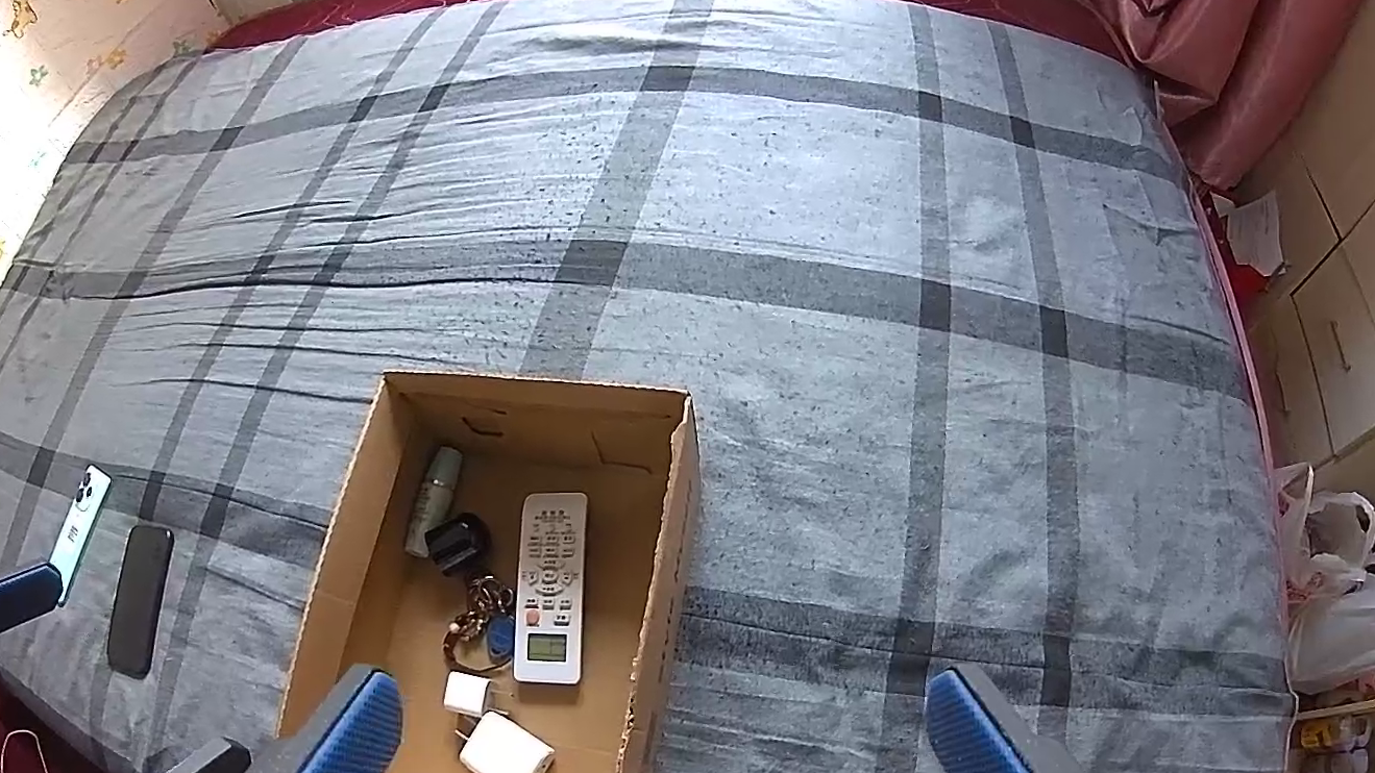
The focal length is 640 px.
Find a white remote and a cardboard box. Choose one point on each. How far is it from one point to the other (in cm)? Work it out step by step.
White remote: pixel (556, 520), depth ≈ 44.8 cm
Cardboard box: pixel (625, 445), depth ≈ 44.6 cm
Difference across the image ≈ 7.2 cm
Depth difference = 44.8 - 44.6 = 0.2 cm
Distance = sqrt(difference across the image^2 + depth difference^2) = sqrt(7.2^2 + 0.2^2) = 7.2 cm
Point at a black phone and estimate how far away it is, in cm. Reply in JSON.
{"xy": [145, 563], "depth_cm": 48.7}
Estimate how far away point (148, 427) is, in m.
0.55
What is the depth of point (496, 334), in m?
0.54
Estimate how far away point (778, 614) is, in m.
0.43
